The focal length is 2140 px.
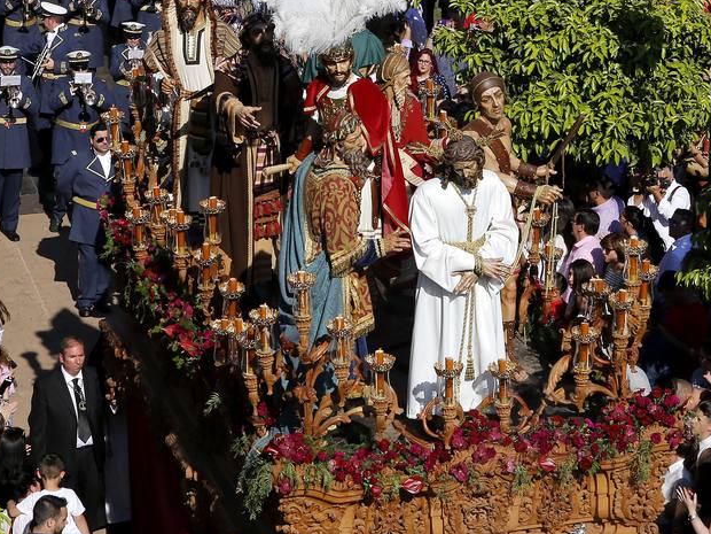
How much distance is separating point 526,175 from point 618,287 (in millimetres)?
957

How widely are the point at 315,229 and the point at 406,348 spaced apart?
66.6 inches

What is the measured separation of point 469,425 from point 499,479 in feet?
1.18

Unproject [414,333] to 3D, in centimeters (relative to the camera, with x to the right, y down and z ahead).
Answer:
(35, 39, 1264)

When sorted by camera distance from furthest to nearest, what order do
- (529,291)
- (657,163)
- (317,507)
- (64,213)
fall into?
(64,213)
(657,163)
(529,291)
(317,507)

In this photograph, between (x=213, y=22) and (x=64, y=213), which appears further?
(x=64, y=213)

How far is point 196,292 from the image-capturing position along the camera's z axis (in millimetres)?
14405

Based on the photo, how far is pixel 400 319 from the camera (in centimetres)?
1452

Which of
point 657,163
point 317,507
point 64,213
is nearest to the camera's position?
point 317,507

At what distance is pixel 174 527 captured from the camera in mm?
14643

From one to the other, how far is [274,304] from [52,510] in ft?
7.49

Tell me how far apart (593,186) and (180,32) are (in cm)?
378

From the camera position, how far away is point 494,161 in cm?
1353

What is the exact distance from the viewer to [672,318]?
1603 cm

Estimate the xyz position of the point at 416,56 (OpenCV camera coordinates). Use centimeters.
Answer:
(55, -189, 1924)

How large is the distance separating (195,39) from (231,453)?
3.81m

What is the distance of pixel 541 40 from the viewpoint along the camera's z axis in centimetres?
1721

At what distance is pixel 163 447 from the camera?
14702 millimetres

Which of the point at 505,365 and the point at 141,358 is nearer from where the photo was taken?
the point at 505,365

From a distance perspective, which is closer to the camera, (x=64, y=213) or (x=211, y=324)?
(x=211, y=324)

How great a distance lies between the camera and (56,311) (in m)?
19.4

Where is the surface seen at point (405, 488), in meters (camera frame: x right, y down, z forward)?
(0.28, 1.23, 11.92)

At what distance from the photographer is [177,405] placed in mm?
14488
